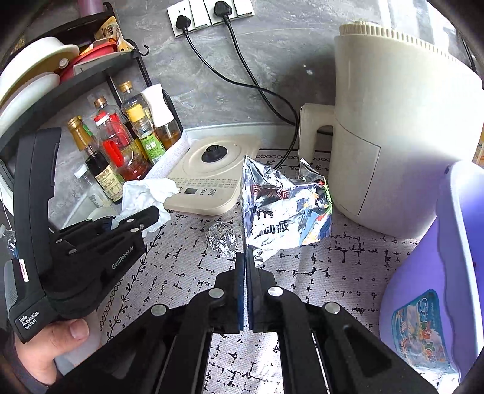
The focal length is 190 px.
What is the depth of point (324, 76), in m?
0.26
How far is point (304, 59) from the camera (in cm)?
25.0
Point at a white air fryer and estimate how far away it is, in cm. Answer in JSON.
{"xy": [384, 114], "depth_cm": 11.4}
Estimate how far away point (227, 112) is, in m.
0.40
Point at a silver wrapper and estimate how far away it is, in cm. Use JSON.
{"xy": [220, 234], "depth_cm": 23.2}
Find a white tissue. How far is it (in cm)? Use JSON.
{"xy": [140, 195], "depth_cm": 16.5}
